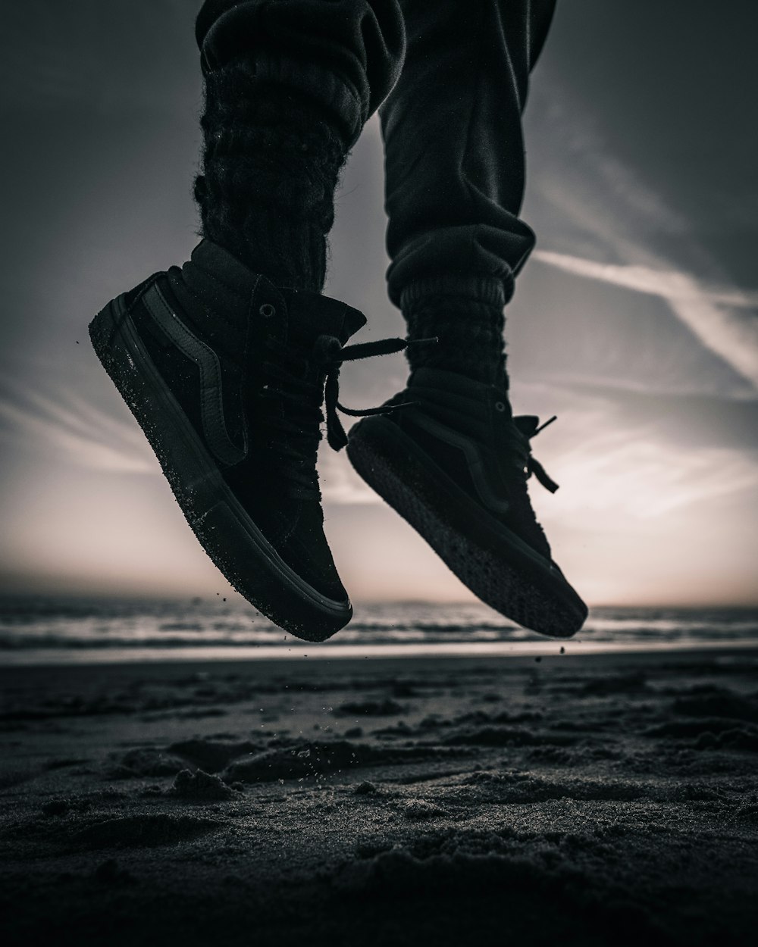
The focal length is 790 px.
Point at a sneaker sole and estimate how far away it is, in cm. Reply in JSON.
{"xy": [208, 489], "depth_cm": 54.5}
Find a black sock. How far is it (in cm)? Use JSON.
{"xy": [268, 175], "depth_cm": 53.7}
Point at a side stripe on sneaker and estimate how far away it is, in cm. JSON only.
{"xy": [205, 378], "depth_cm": 56.9}
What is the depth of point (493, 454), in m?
0.695
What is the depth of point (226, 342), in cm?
57.1
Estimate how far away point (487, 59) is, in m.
0.702
